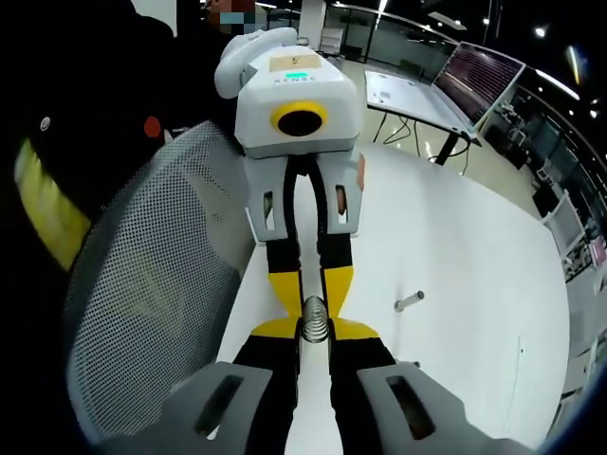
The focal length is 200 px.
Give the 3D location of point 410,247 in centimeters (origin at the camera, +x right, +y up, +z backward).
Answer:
(16.4, -2.7, -30.4)

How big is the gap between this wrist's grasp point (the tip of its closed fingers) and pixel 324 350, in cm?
12.2

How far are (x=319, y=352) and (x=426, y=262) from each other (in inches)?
8.64

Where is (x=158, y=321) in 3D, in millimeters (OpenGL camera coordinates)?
(-166, -98, -156)

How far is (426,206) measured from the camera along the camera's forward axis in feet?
1.185

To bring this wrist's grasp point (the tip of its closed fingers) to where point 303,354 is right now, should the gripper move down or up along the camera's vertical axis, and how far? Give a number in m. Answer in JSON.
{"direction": "down", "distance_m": 0.086}

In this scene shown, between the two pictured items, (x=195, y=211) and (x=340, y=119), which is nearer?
(x=340, y=119)

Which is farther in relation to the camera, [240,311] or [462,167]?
[462,167]

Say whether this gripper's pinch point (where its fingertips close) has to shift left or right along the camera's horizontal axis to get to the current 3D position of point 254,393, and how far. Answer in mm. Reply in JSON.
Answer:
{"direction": "left", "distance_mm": 21}

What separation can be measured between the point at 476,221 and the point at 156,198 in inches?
23.24

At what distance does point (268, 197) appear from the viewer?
0.137 m

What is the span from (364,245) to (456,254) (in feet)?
0.630

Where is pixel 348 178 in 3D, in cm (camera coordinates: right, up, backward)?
(2.6, 3.7, -13.6)

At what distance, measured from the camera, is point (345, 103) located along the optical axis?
0.080 meters

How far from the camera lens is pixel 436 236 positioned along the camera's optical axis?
0.322 metres

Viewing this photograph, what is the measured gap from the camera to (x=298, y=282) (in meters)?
0.132

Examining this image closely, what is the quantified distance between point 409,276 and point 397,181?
0.214m

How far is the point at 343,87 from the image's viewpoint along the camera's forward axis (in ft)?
0.237

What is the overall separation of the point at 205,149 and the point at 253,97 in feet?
0.557

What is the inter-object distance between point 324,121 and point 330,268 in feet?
0.300

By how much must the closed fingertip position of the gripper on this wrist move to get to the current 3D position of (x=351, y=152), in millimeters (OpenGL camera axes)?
(25, 119, -8)

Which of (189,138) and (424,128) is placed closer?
(189,138)

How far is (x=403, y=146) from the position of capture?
1.767 m

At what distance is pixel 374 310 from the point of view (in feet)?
0.806

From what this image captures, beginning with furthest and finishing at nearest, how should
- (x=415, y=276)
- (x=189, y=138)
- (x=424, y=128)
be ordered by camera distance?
(x=424, y=128) > (x=415, y=276) > (x=189, y=138)

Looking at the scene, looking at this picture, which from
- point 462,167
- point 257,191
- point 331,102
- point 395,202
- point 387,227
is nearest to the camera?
point 331,102

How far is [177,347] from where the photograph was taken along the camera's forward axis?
171 mm
